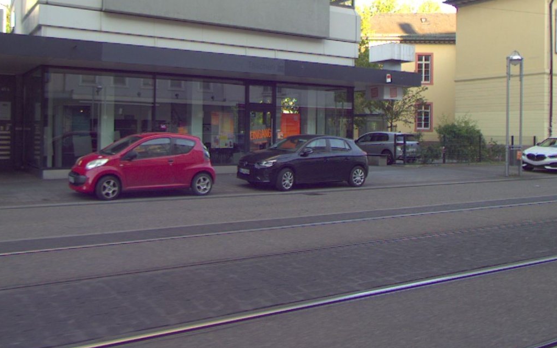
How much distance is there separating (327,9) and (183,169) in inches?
422

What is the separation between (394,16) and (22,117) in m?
37.4

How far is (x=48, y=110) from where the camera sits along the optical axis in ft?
54.6

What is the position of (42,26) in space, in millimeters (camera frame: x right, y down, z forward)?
(-6783, -4057, 14719)

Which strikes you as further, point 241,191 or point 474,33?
point 474,33

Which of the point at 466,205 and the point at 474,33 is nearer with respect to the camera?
the point at 466,205

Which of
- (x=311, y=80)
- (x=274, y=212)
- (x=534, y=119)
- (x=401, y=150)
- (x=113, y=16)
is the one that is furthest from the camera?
(x=534, y=119)

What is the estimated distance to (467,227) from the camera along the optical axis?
8.14 meters

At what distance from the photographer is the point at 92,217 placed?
9.06 m

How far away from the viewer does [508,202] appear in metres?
11.0

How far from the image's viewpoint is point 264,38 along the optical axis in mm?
19098

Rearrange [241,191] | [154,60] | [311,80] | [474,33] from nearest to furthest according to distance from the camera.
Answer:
[241,191] → [154,60] → [311,80] → [474,33]

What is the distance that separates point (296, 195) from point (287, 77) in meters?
8.13

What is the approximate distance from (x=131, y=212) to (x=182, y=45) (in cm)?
904

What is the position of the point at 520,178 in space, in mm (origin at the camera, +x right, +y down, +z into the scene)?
(7737, 107, 18274)

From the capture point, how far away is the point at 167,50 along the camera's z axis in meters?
14.9

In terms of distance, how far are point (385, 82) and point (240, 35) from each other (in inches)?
237

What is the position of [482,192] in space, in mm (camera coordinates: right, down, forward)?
(4905, 410, 13733)

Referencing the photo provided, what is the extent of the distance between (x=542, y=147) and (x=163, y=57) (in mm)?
15979

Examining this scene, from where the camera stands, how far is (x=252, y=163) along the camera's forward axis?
14.5m

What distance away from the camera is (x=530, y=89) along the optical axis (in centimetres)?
2919

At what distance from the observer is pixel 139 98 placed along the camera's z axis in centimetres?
1990

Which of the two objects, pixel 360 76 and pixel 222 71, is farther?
pixel 360 76
